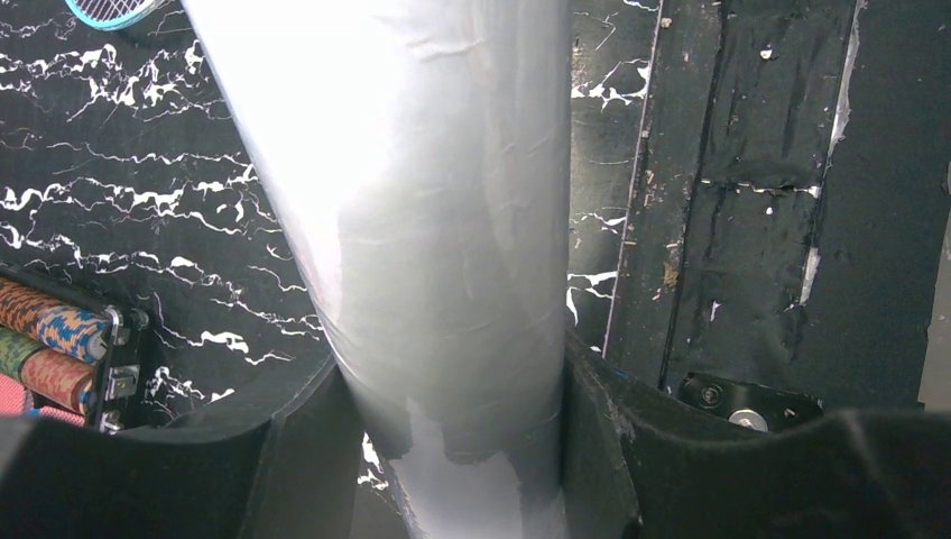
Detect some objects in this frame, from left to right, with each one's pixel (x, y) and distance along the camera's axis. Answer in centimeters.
1. patterned fabric roll: [57, 376]; 40.8 cm
2. patterned fabric roll: [76, 332]; 40.3 cm

